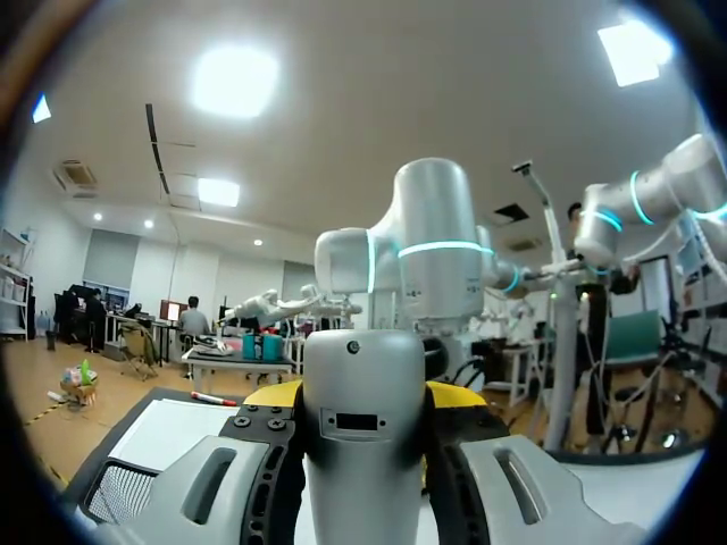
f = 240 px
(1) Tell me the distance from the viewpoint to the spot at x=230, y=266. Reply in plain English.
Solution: The camera is 4.27 metres from the spot at x=230, y=266.
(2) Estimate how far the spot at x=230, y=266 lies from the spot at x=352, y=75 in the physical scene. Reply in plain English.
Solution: About 4.21 metres apart.
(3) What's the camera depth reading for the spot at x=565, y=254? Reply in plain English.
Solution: 0.78 metres.
